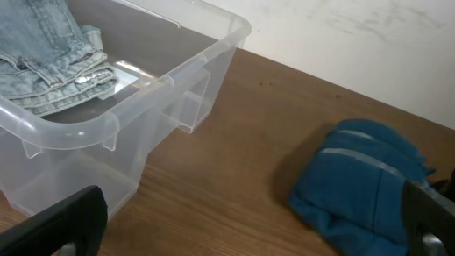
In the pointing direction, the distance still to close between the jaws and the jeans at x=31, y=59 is twenty-five centimetres.
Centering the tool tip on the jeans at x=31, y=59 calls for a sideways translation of twenty-five centimetres left.
